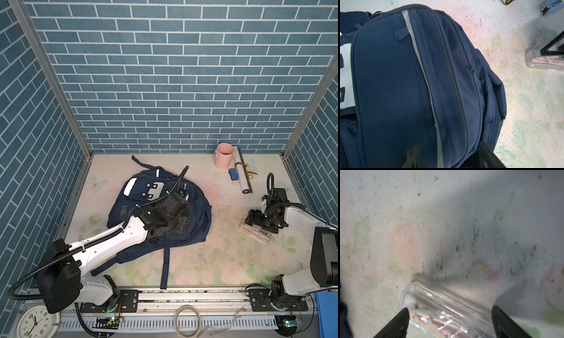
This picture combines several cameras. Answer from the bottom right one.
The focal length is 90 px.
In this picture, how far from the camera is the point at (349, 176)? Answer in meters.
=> approx. 0.108 m
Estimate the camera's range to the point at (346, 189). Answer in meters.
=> approx. 0.112 m
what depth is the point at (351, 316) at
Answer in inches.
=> approx. 6.5 in
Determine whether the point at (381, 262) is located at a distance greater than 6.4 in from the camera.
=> no
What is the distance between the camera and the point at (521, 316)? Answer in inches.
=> approx. 3.6 in
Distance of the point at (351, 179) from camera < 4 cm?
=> no
